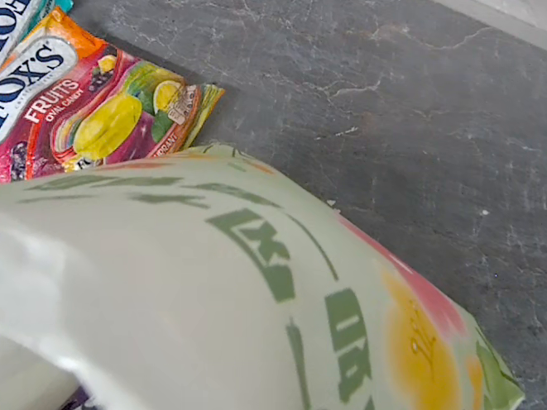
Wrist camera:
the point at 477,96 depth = 0.42 m
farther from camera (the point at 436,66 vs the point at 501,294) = the point at 436,66
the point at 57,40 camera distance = 0.41 m
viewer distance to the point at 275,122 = 0.42 m
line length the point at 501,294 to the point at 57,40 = 0.36 m
